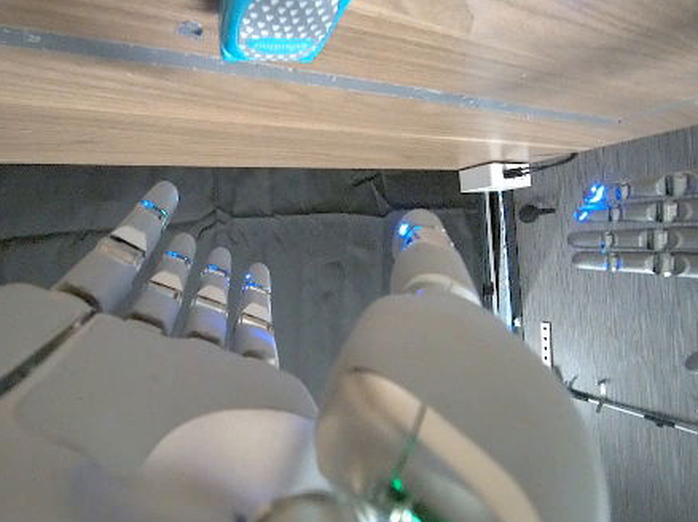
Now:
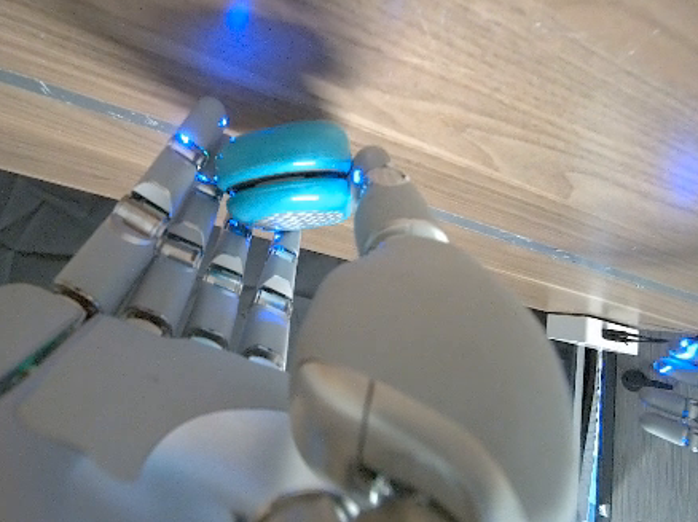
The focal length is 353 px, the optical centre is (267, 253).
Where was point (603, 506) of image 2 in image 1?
[516, 320]
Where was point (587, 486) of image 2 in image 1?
[504, 308]
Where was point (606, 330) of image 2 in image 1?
[505, 170]
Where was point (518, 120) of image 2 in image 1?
out of view
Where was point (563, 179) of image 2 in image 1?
[464, 8]
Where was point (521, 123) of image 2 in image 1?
out of view
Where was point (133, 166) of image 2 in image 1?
[25, 110]
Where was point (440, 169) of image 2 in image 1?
[355, 26]
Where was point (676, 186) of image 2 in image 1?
out of view
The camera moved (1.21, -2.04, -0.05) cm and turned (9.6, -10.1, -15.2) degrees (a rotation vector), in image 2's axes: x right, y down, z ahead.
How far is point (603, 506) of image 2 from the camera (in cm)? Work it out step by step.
Same point in image 1: (516, 320)
Lens distortion: small, but non-square pixels can throw off triangulation
Estimated depth ≈ 151.2 cm
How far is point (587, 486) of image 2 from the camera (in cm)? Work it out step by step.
Same point in image 1: (504, 308)
Lens distortion: small, but non-square pixels can throw off triangulation
Estimated depth ≈ 154.7 cm
